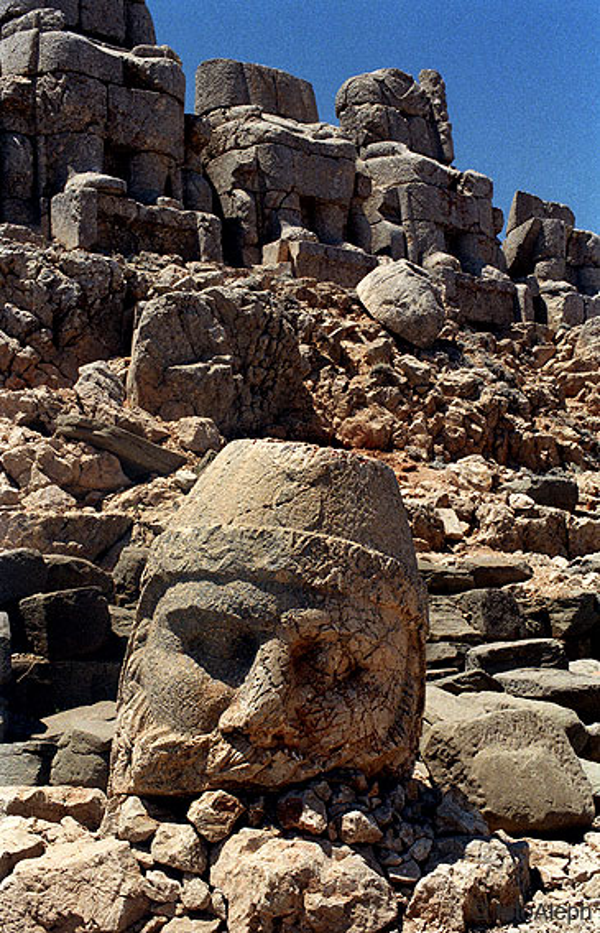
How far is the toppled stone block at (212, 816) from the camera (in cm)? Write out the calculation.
Opposite edges: (234, 795), (197, 832)
Physical span ≈ 15.6 cm
Span in pixels = √((234 - 197)² + (832 - 795)²) = 52 px
Focal length ≈ 1050 px
Depth = focal length × physical span / span in pixels = 1050 × 15.6 / 52 = 315.0 cm
